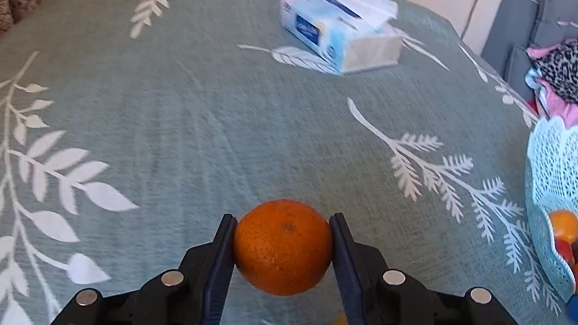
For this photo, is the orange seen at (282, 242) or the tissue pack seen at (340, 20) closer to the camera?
The orange, it seems.

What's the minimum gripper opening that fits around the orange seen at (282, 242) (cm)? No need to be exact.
Around 4 cm, I'd say.

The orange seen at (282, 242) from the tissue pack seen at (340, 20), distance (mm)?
It's about 246 mm.

